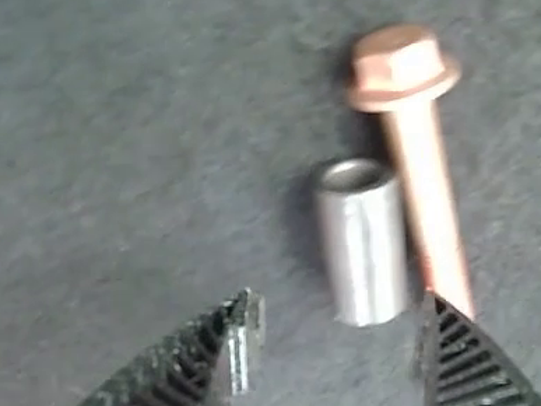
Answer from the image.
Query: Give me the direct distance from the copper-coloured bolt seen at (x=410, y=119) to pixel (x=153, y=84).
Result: approximately 6.0 centimetres
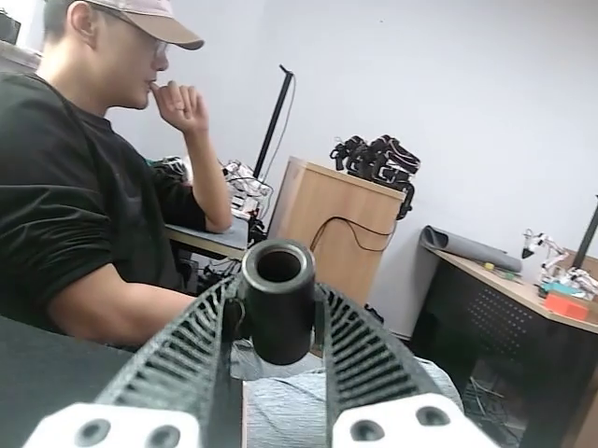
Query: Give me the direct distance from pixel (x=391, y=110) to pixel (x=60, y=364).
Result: approximately 201.1 centimetres
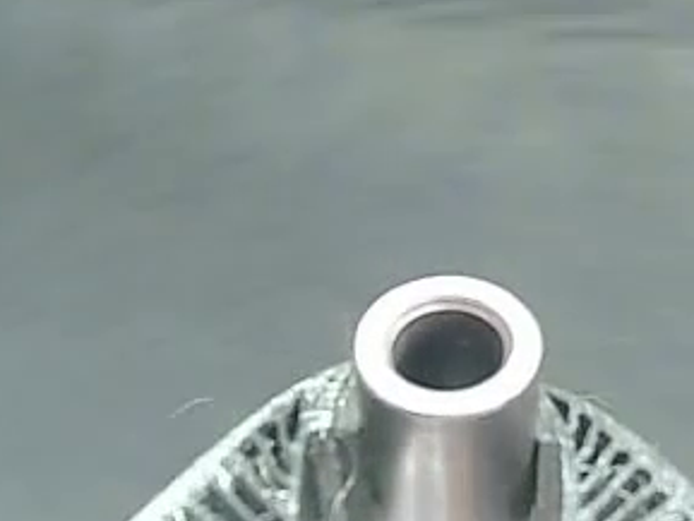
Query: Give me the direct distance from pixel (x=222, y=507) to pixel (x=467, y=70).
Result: approximately 22.1 centimetres
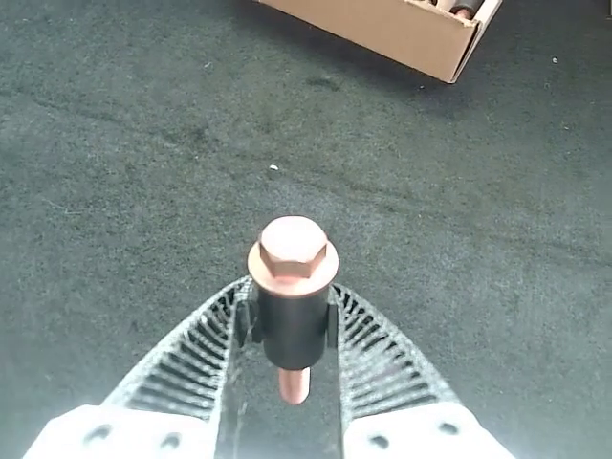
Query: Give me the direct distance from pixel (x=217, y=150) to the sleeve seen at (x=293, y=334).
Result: approximately 13.3 centimetres
